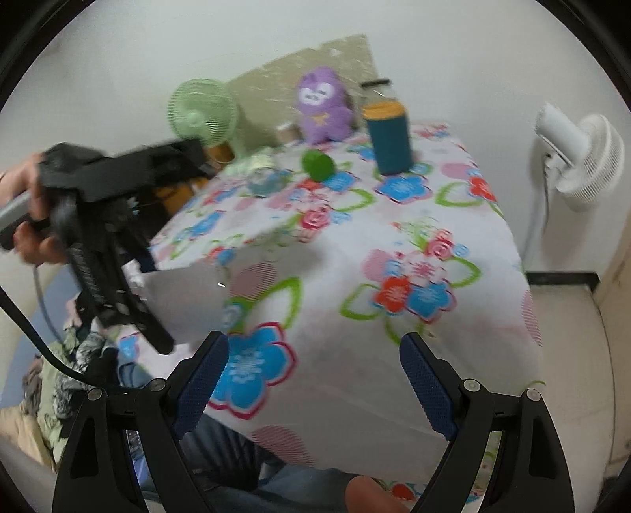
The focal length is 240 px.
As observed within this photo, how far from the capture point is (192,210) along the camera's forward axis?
22.00 inches

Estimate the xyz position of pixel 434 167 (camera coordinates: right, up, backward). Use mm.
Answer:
(188, 159, -324)

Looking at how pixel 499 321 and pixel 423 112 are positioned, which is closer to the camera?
pixel 499 321

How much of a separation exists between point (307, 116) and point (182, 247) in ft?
1.46

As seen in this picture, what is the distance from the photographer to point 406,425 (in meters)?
0.12

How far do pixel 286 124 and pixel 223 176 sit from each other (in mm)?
253

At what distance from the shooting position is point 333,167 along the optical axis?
1.265 feet

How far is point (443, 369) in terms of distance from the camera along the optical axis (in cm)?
7.8

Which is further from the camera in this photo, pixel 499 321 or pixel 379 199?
pixel 379 199

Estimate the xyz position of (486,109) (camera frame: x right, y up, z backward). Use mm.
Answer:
(471, 437, -423)

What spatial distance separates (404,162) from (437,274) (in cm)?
21.3

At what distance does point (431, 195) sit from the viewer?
274mm

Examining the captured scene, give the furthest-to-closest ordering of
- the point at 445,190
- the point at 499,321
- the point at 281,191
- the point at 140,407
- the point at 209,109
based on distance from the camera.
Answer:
the point at 209,109
the point at 281,191
the point at 445,190
the point at 499,321
the point at 140,407

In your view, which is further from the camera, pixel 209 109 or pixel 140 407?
pixel 209 109

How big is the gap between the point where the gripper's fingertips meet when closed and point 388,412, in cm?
7.2

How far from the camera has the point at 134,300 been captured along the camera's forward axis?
125 millimetres

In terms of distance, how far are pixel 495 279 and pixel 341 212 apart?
20.3cm

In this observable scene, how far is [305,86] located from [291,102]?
10.6 centimetres

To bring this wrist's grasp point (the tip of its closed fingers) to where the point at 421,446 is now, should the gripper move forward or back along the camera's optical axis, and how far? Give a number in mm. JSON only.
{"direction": "back", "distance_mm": 22}

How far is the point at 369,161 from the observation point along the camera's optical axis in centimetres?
40.5

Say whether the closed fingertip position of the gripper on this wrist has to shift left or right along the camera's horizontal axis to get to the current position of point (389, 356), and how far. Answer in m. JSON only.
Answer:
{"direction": "right", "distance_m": 0.053}

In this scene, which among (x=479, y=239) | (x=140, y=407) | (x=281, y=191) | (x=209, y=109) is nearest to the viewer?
(x=140, y=407)

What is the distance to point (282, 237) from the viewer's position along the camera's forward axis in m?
0.31

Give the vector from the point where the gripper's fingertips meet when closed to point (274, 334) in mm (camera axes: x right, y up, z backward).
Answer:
(-36, -21, -77)

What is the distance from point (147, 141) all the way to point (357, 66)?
3.146 feet

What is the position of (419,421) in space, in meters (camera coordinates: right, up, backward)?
(0.066, -0.094, -0.119)

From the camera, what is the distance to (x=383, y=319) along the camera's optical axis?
18.2 cm
